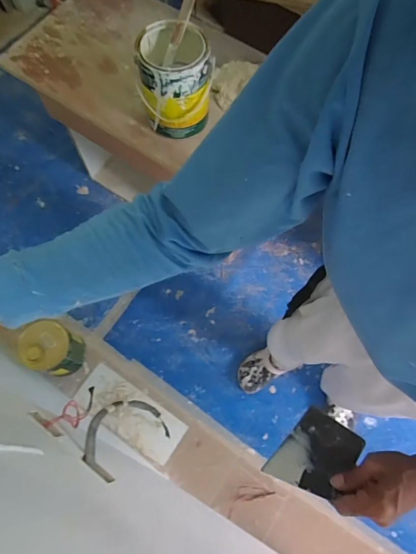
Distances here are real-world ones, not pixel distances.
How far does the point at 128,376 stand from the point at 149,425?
193 millimetres

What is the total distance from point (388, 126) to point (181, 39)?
0.850m

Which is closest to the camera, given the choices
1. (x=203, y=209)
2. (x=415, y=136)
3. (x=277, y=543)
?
(x=415, y=136)

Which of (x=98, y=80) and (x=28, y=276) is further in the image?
(x=98, y=80)

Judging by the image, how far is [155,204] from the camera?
385mm

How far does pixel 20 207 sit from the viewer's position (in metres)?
1.726

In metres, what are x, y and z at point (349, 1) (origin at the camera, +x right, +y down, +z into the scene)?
(0.075, -0.147, 0.204)

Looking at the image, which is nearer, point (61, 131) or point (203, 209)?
point (203, 209)

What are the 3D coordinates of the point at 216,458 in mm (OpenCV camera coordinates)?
(31, 639, 1348)

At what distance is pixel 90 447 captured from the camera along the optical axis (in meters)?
0.771

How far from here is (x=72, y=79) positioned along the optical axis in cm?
107.9

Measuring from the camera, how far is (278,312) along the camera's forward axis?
1.545 metres

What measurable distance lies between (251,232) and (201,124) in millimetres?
741

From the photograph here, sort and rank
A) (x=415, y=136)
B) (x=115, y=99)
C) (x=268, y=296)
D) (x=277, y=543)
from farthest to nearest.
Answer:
(x=268, y=296) > (x=277, y=543) > (x=115, y=99) > (x=415, y=136)

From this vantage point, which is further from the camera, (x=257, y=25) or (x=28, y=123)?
(x=28, y=123)

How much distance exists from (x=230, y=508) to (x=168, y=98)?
1.276m

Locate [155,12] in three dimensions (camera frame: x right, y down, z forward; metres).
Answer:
(-0.165, -0.839, 1.213)

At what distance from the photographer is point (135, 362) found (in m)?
1.472

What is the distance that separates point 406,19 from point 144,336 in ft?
4.574

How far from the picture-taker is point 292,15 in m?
1.035

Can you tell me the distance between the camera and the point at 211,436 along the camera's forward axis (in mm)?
1376

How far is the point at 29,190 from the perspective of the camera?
5.761ft

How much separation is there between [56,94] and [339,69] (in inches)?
41.78
